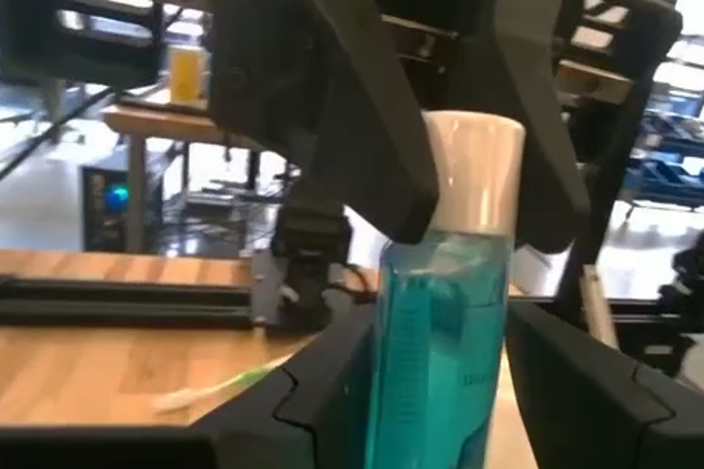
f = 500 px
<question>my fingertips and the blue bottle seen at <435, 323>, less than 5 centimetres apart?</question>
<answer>Yes</answer>
